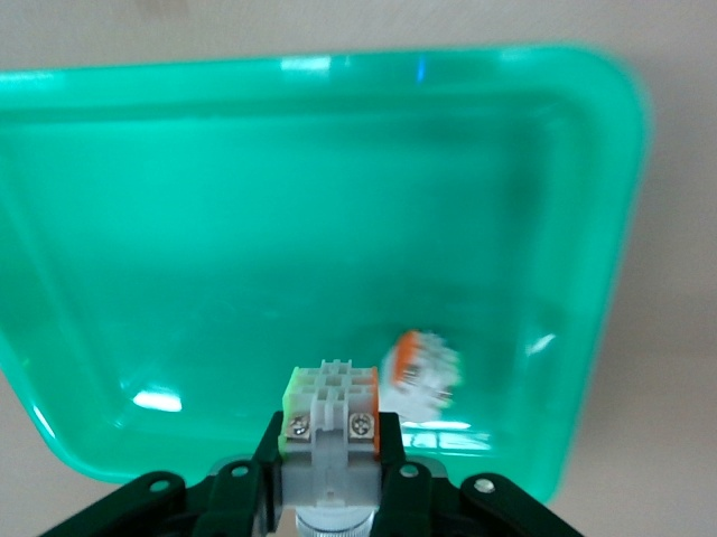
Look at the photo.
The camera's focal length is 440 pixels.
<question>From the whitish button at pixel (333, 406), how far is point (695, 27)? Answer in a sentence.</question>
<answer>I get 0.191 meters.</answer>
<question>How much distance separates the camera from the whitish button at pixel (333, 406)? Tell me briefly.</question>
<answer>0.130 meters or so.</answer>
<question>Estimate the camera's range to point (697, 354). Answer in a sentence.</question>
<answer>Point (697, 354) sits about 0.235 meters away.</answer>
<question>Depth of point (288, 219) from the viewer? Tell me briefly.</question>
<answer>0.225 meters, roughly.</answer>
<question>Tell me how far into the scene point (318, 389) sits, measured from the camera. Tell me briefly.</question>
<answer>About 0.140 meters from the camera.</answer>
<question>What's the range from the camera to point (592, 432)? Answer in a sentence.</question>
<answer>The depth is 0.274 meters.</answer>
